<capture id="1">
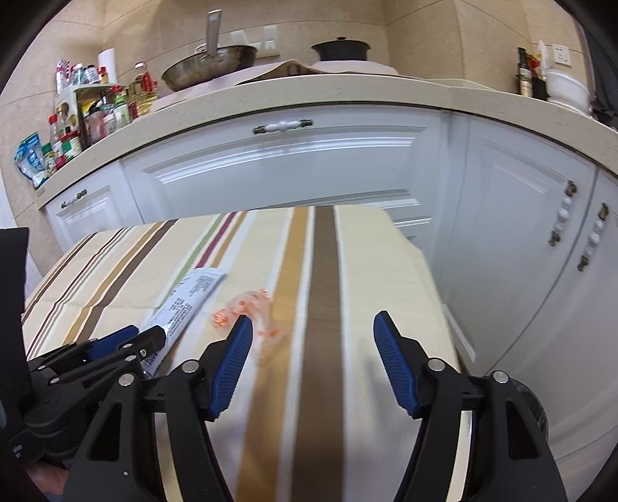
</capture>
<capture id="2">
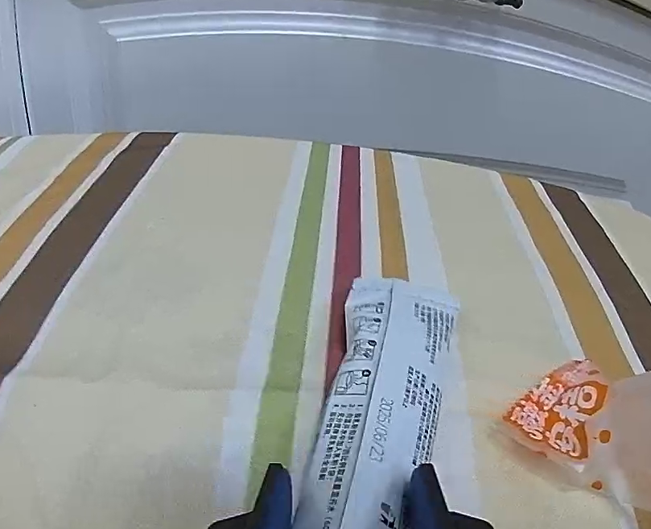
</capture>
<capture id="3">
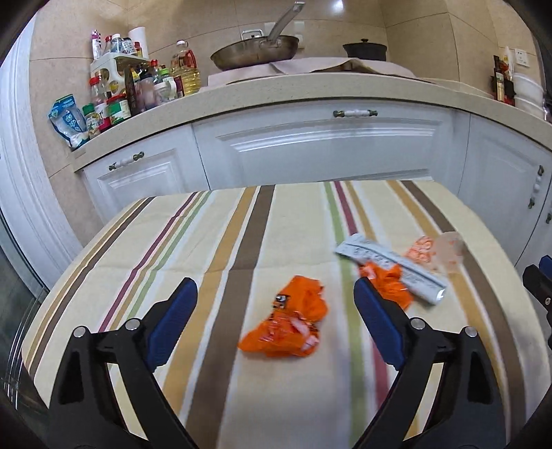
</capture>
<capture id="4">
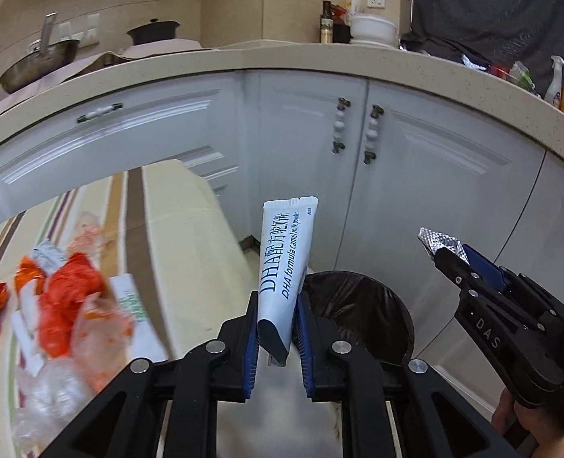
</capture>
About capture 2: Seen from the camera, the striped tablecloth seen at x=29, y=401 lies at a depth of 15 cm.
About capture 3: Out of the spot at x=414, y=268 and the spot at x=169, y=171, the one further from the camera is the spot at x=169, y=171.
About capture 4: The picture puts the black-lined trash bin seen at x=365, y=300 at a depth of 50 cm.
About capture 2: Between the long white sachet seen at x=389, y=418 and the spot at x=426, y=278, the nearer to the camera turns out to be the long white sachet seen at x=389, y=418.
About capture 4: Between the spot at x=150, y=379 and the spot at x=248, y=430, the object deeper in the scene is the spot at x=248, y=430.
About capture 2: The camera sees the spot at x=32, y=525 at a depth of 11 cm.
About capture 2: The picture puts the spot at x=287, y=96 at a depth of 44 cm.
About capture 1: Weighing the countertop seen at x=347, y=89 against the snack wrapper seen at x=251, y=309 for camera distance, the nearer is the snack wrapper.
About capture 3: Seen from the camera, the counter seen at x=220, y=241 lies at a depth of 29 cm.
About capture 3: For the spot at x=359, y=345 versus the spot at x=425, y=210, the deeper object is the spot at x=425, y=210.
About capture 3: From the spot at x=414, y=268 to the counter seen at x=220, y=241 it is 25 cm.
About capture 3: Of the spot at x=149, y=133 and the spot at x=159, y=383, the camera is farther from the spot at x=149, y=133.
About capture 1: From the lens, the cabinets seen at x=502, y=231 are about 39 cm away.
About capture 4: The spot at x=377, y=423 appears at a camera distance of 4 cm.
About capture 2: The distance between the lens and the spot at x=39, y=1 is 34 cm.
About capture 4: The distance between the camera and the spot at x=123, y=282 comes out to 18 cm.
